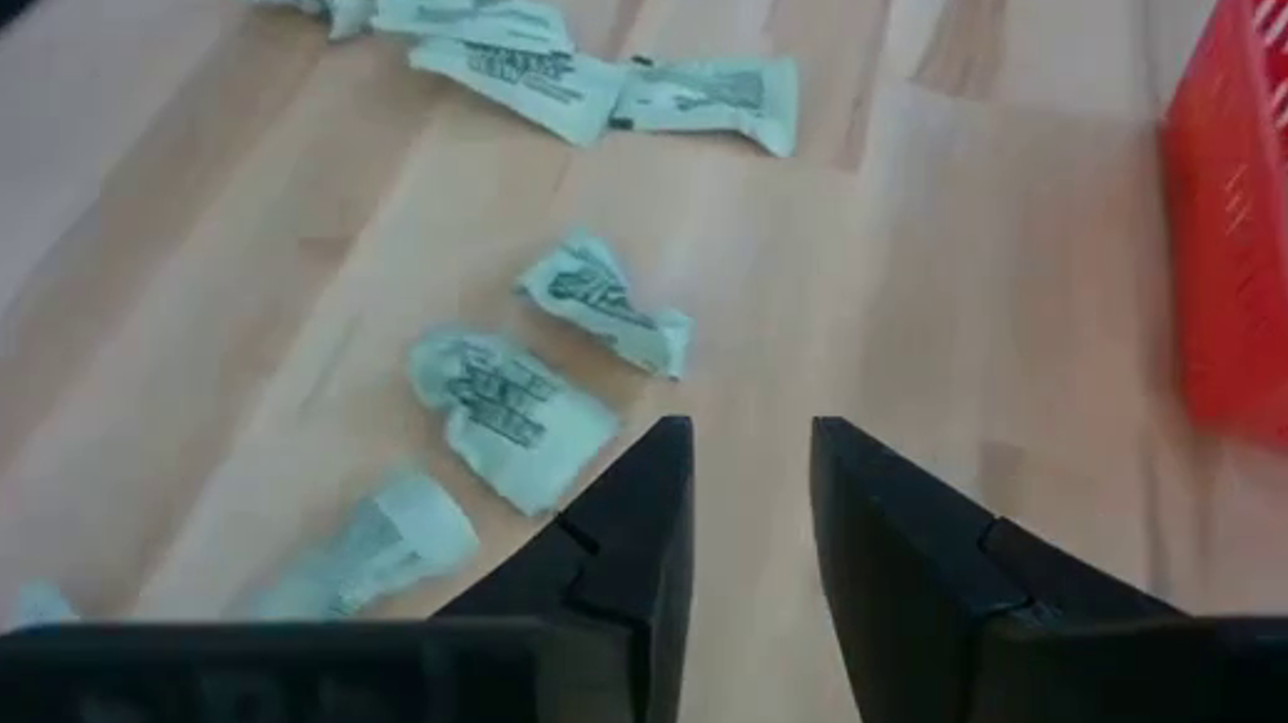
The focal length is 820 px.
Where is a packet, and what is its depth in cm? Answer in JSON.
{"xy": [529, 427], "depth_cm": 19.5}
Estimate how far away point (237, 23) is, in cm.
26.6
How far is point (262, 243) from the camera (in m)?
0.222
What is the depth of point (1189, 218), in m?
0.242
